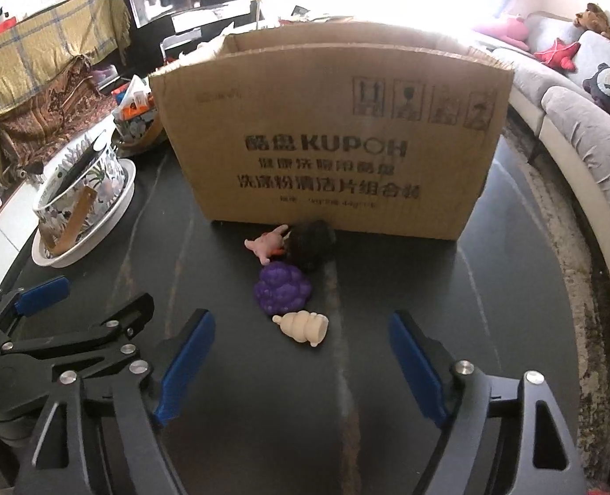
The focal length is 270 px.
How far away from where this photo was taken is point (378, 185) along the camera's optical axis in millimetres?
177

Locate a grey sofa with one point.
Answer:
(595, 126)

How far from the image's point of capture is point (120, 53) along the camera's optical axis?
41.79 inches

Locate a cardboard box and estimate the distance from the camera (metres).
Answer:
(330, 135), 0.152 metres

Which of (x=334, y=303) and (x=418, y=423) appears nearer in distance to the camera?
(x=418, y=423)

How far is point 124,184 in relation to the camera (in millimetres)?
306

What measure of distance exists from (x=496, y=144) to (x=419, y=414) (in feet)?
0.562

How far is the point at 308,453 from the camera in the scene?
0.127 metres

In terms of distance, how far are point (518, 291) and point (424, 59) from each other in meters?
0.187

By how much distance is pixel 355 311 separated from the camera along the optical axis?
0.601 feet

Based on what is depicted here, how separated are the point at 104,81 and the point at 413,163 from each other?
1881 millimetres

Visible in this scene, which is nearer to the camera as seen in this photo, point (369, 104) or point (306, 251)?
point (369, 104)

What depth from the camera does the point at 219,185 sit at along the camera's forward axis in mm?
207

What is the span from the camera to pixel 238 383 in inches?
6.25

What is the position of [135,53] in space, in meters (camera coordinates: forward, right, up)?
(1.129, -1.080, 1.227)

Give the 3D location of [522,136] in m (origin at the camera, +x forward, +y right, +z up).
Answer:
(1.067, 1.237, 0.614)

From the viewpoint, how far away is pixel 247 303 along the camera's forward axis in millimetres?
196

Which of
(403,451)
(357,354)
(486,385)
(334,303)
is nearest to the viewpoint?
(486,385)

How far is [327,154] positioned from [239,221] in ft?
0.392
